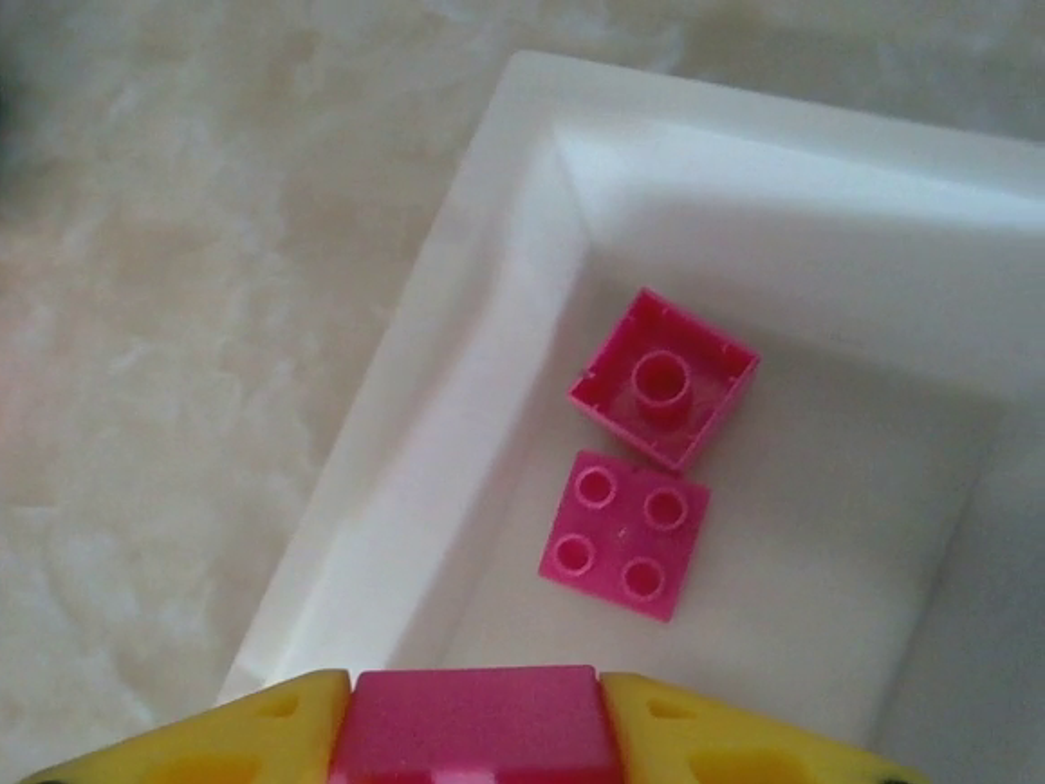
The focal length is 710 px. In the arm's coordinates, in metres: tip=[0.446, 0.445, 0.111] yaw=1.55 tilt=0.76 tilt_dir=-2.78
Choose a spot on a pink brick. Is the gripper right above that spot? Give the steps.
Pink brick: at (625, 532)
Going straight down, the gripper lands at: (472, 709)
Gap right in the picture ≈ 0.012 m
Gap up in the picture ≈ 0.030 m
Picture right, in the arm's axes = (cos(yaw), sin(yaw)) = (cos(1.55), sin(1.55)) = (0.021, 1.000)
Picture up, in the arm's axes = (-sin(yaw), cos(yaw)) = (-1.000, 0.021)
Move = gap right × picture right + gap up × picture up = 0.012 × (0.021, 1.000) + 0.030 × (-1.000, 0.021) = (-0.030, 0.013) m
Goal = tip + move = (0.446, 0.445) + (-0.030, 0.013) = (0.416, 0.458) m
Length of the move = √((-0.030)² + 0.013²) = 0.033 m
Lined up (within 0.02 m)? 0.033 ≥ 0.02, so no
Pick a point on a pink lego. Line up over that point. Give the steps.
Pink lego: at (666, 378)
Going straight down, the gripper lands at: (472, 709)
Gap right in the picture ≈ 0.024 m
Gap up in the picture ≈ 0.066 m
Picture right, in the arm's axes = (cos(yaw), sin(yaw)) = (cos(1.55), sin(1.55)) = (0.021, 1.000)
Picture up, in the arm's axes = (-sin(yaw), cos(yaw)) = (-1.000, 0.021)
Move = gap right × picture right + gap up × picture up = 0.024 × (0.021, 1.000) + 0.066 × (-1.000, 0.021) = (-0.065, 0.025) m
Goal = tip + move = (0.446, 0.445) + (-0.065, 0.025) = (0.381, 0.470) m
Length of the move = √((-0.065)² + 0.025²) = 0.070 m
Lined up already (within 0.02 m)? 0.070 ≥ 0.02, so no
